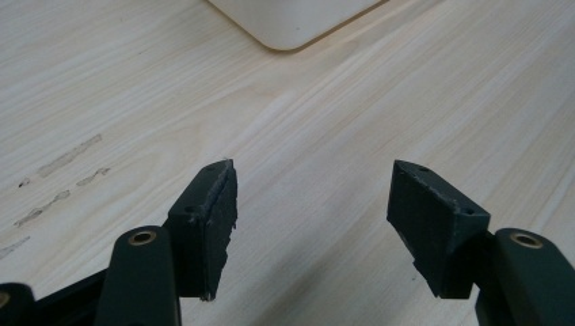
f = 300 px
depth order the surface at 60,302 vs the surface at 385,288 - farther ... The surface at 385,288
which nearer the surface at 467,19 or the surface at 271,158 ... The surface at 271,158
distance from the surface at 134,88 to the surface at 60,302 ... 0.177 m
